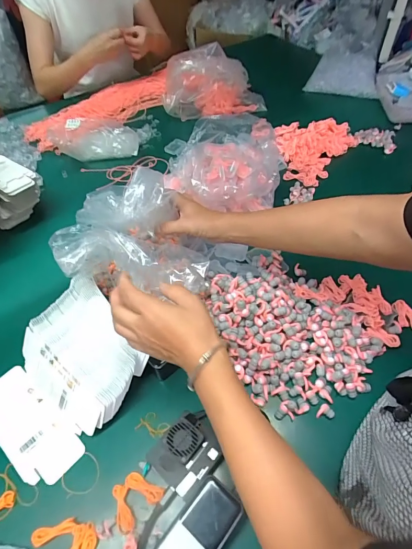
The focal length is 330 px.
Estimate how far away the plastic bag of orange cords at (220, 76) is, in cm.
92.6
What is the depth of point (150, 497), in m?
0.406
